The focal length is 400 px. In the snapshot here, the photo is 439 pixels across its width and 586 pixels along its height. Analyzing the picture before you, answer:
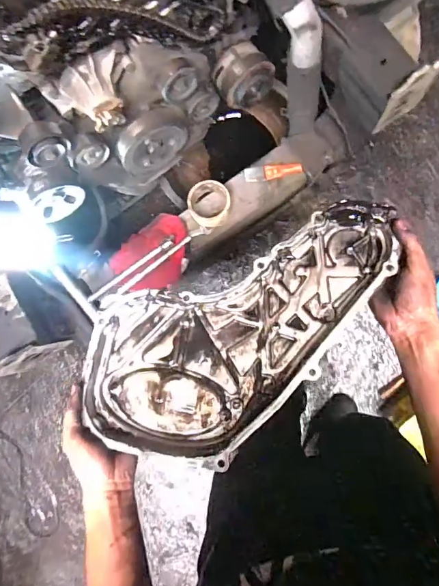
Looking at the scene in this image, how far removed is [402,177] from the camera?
1.367 m

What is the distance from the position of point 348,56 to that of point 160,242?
21.41 inches

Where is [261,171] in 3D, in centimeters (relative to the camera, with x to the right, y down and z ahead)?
(9.3, -27.3, 87.9)

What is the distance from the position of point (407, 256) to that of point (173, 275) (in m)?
0.541

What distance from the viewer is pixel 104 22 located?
0.519 m

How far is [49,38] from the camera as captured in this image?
0.504 m

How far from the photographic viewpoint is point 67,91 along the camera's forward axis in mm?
658

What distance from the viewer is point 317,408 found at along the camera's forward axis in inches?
55.03

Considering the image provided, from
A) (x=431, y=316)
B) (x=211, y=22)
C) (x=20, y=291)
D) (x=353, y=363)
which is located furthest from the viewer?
(x=353, y=363)

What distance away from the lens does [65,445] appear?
0.492 m

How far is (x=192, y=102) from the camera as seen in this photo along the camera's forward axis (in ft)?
2.584

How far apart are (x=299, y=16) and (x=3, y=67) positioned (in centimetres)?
47.9

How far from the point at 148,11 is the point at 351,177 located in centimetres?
100.2

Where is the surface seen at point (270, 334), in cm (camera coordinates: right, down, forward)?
(6.5, 5.2, 53.0)

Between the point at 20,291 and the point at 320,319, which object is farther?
the point at 20,291

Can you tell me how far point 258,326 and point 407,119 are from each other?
1227 millimetres

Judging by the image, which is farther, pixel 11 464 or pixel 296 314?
pixel 11 464

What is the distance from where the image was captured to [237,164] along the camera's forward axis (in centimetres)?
144.3

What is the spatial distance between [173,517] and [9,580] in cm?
59.9

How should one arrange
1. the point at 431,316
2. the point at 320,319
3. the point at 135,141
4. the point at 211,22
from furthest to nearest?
the point at 135,141 → the point at 211,22 → the point at 320,319 → the point at 431,316

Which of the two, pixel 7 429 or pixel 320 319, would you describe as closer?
pixel 320 319

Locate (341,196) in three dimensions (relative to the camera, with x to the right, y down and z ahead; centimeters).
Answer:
(43.1, -34.6, 141.0)

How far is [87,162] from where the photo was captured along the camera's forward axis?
74.0cm
